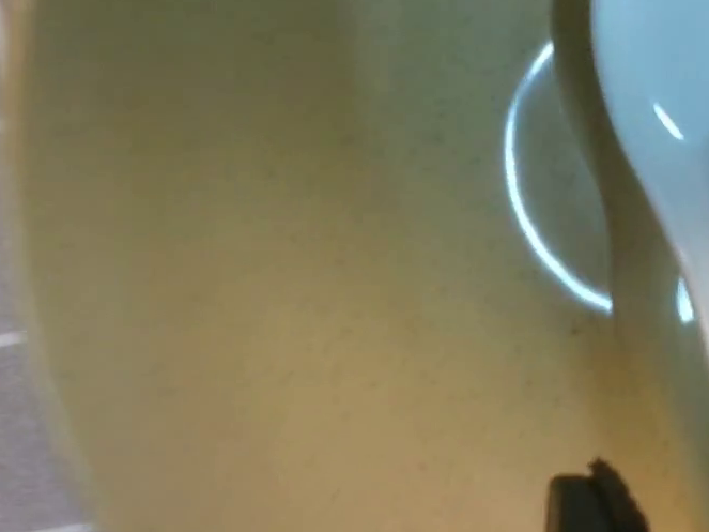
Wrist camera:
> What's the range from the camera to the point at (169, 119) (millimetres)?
189
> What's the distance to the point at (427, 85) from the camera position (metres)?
0.228
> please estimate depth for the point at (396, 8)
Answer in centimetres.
22.4
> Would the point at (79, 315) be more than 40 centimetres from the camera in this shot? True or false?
False
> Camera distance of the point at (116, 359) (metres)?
0.182
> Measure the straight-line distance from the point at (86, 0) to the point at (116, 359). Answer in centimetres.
6.4
